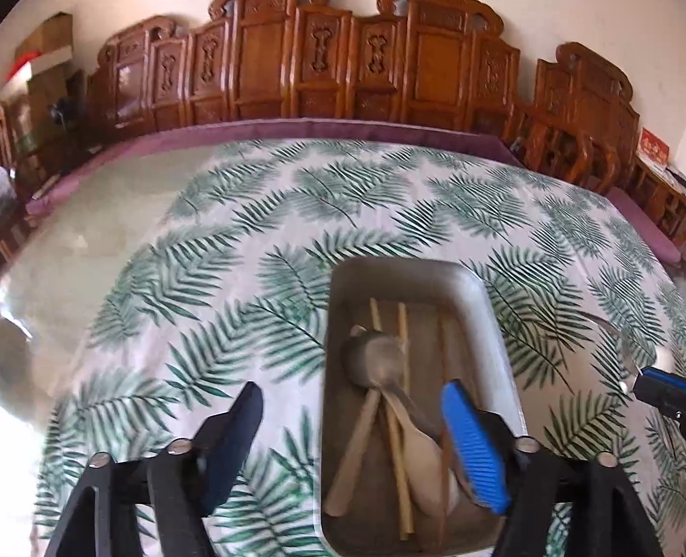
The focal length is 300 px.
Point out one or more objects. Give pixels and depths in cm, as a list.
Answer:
- metal spoon (611, 331): 25.7 cm
- metal tray (404, 270): 24.4 cm

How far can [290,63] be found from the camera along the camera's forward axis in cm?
98.9

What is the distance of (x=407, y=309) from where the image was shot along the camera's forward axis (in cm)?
26.6

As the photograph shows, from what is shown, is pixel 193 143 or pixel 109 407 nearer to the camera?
pixel 109 407

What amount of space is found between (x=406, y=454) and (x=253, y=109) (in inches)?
51.68

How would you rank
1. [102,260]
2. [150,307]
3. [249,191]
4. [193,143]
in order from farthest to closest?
1. [193,143]
2. [249,191]
3. [102,260]
4. [150,307]

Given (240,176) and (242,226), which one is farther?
(240,176)

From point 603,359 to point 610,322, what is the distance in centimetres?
7.2

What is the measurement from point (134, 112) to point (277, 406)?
160.5cm

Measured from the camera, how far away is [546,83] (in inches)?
35.58

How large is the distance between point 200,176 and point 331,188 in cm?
23.7

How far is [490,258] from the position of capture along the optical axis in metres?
0.334

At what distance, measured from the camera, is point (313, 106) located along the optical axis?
1.082 meters

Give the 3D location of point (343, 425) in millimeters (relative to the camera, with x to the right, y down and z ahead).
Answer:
(0, 102, 194)

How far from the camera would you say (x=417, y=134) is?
0.982 meters

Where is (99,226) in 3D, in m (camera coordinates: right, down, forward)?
(-0.400, -0.096, 0.375)

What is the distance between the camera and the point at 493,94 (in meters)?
0.982

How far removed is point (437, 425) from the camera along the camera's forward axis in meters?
0.193
